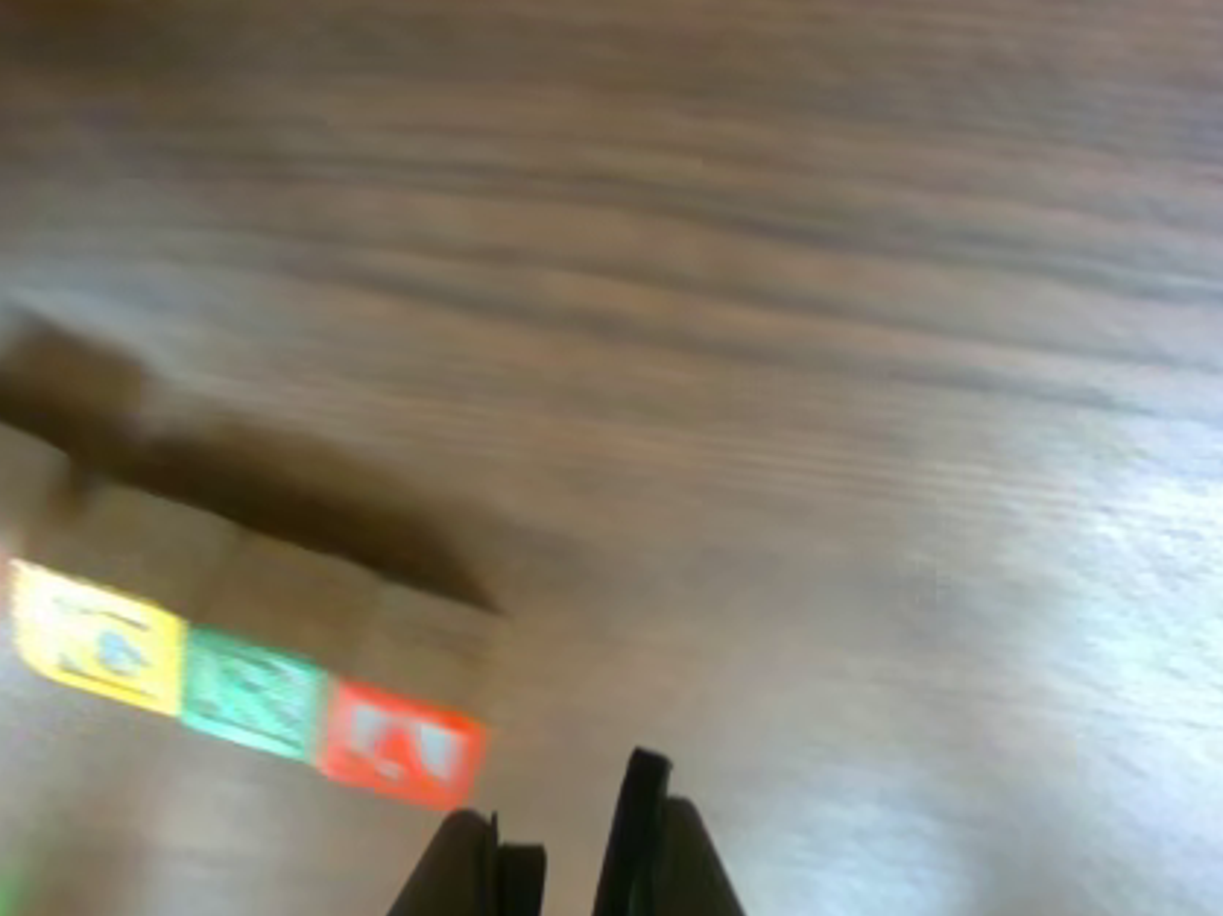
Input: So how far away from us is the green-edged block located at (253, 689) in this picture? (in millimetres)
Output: 184 mm
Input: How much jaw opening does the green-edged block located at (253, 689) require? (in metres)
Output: 0.03 m
